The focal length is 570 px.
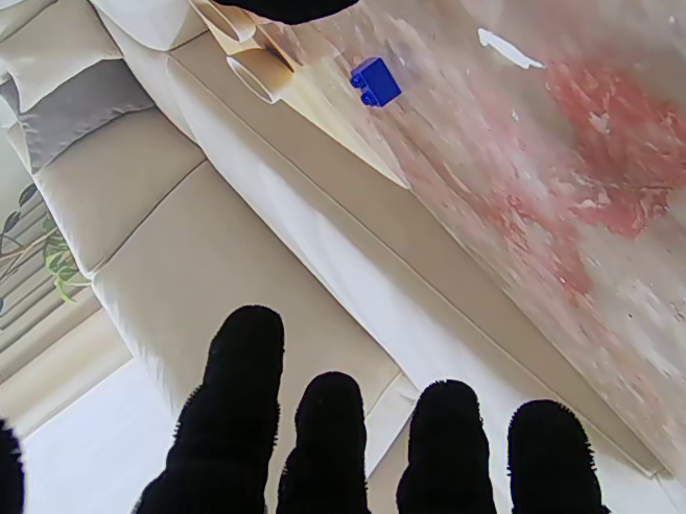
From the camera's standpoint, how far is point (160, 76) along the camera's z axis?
2.493ft

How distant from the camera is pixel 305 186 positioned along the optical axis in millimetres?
638

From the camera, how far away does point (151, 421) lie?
0.58 meters

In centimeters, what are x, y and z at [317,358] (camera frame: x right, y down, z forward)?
(-2.6, 10.3, 57.8)

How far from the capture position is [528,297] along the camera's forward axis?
495 mm

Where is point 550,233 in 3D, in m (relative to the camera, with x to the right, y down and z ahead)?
(0.123, -0.014, 0.358)

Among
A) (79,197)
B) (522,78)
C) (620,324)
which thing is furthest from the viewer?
(79,197)

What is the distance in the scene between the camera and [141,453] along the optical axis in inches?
22.51

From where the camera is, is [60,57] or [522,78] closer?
[522,78]

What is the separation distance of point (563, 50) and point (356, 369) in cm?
39.8

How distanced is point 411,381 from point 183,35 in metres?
0.60

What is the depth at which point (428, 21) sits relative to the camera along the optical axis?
0.30m

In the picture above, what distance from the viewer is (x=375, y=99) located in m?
0.43

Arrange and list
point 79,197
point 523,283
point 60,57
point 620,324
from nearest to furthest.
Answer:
point 620,324 → point 523,283 → point 79,197 → point 60,57

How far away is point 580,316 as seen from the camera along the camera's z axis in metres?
0.42

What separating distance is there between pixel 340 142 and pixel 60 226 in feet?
1.20

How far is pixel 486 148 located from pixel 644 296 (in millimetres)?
120

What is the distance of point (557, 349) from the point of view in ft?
1.74

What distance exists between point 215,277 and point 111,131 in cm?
28.9

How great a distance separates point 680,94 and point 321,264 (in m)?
0.44

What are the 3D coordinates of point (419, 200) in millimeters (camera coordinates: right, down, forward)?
(76, -57, 601)

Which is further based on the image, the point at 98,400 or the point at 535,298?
the point at 98,400

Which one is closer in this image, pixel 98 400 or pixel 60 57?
pixel 98 400
